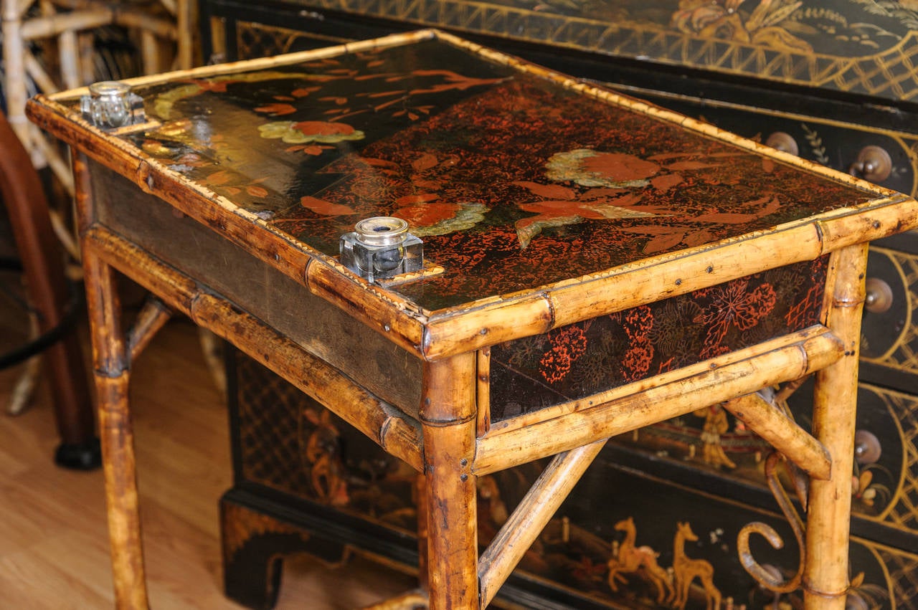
[request] Would a ruler show the bamboo table leg @ 450,482 as wider than 4.8 cm?
[reply] No
[request] Calculate the distance from the bamboo frame rail @ 659,403 to the lacquered side panel @ 652,338.
[reply] Approximately 5 cm
[request] Depth reading at the lacquered side panel @ 652,338?
[reply] Approximately 143 cm
[request] What depth would a depth sensor at the camera report for the bamboo table leg @ 450,482?
[reply] Approximately 136 cm
